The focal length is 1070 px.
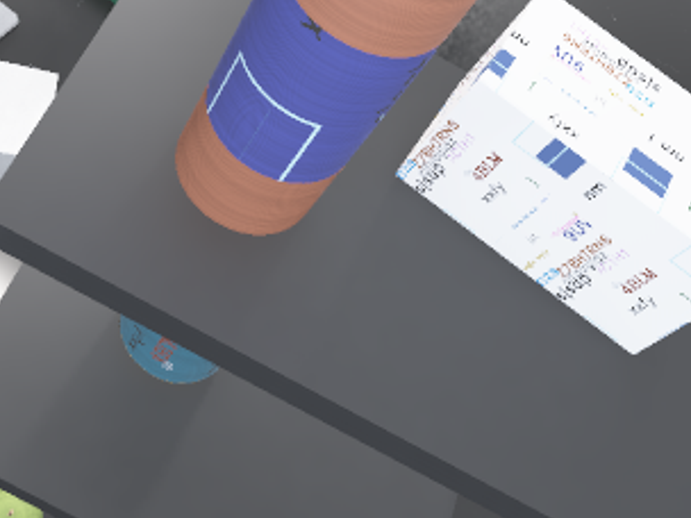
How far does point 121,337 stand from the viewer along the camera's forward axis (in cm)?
65.6

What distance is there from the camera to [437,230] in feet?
1.498

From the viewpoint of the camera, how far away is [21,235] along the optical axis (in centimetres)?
37.3

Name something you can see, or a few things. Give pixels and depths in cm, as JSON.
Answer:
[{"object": "box", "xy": [601, 176], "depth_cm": 41.1}]

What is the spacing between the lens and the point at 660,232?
417 millimetres

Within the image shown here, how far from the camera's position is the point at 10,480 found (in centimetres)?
58.7

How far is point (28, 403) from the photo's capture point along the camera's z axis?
0.611 meters
